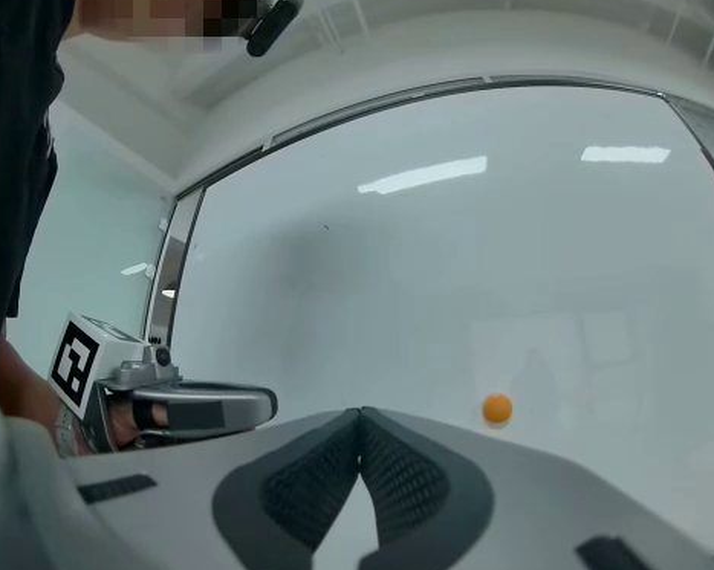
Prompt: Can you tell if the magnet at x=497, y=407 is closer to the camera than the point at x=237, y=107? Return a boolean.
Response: true

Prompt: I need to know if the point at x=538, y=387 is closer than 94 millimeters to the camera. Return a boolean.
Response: false

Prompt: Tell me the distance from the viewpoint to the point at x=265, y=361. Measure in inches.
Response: The point at x=265, y=361 sits about 12.6 inches away.

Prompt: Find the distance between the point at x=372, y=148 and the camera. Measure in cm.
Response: Approximately 36.5 centimeters.

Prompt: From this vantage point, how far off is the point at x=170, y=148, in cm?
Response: Close to 151.3 centimeters.

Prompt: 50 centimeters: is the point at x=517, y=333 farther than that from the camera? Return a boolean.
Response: false

